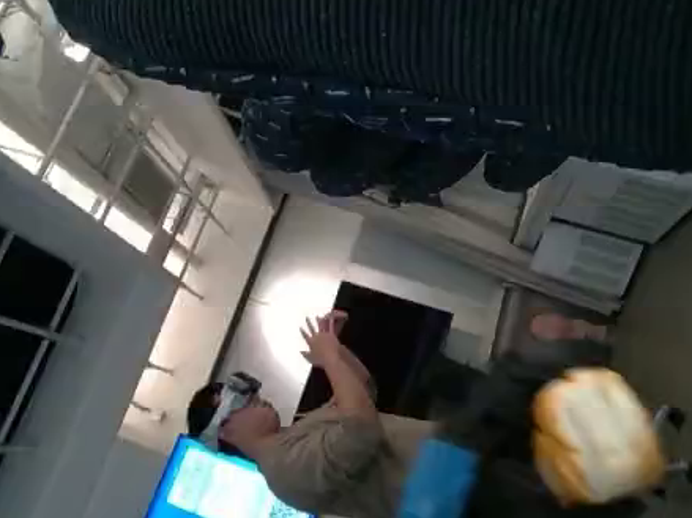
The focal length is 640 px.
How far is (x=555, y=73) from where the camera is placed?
8.4cm

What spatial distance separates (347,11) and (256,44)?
1.6 centimetres

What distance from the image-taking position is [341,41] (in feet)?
0.304

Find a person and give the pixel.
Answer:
(305,436)

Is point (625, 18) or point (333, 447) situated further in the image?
point (333, 447)

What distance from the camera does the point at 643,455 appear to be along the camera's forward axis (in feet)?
0.654

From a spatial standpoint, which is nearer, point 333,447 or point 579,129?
point 579,129

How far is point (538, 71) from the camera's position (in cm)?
8.5

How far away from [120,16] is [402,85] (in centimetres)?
4.6

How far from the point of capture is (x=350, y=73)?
9.5cm

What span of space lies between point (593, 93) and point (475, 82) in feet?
0.052

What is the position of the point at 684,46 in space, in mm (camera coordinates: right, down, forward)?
(41, -26, 76)

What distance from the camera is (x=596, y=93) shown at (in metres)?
0.083

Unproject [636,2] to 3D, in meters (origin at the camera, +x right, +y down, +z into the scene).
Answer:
(0.036, -0.032, 0.077)

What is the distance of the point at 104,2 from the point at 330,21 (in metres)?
0.037

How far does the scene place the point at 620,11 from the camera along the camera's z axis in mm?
78

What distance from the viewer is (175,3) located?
9.7 centimetres
